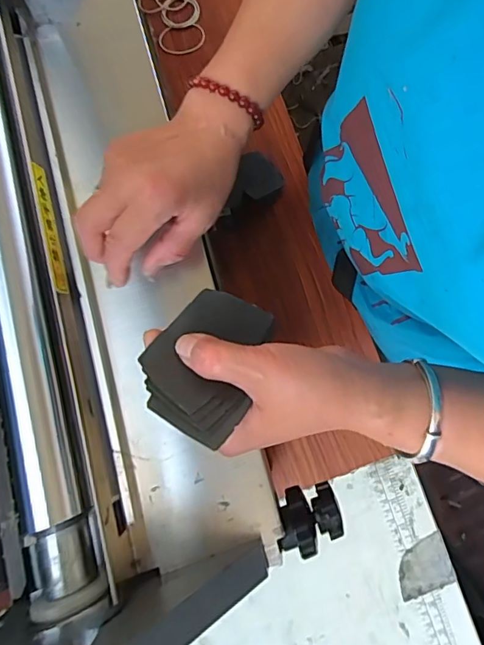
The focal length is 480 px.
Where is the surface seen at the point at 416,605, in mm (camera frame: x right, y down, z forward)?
(187, 276, 556)

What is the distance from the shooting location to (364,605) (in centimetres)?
56.2

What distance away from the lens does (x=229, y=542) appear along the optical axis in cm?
37.9

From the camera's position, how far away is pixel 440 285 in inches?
8.74

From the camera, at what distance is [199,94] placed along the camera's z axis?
325 mm

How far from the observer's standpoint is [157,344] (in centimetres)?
31.0

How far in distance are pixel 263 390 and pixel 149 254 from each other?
0.430ft

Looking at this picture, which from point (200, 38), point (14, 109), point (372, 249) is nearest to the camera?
point (372, 249)

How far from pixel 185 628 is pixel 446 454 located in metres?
0.179

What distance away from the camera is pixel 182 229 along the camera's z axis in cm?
33.9

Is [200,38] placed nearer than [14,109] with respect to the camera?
No

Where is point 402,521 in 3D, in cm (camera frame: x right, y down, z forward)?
(17.9, 19.9, 55.9)

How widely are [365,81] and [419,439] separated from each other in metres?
0.205

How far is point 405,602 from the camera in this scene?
0.557 meters

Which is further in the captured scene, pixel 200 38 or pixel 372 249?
pixel 200 38

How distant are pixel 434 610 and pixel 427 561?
0.042 metres

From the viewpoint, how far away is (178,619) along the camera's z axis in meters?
0.330

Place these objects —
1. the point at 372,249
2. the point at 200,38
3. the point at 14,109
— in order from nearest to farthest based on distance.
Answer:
the point at 372,249, the point at 14,109, the point at 200,38

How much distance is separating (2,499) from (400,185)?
1.294 ft

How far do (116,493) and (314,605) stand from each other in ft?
0.938

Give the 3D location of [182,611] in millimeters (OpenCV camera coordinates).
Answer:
(-29, 157, 333)

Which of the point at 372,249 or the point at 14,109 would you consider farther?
the point at 14,109

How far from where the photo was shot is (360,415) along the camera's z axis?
285 millimetres
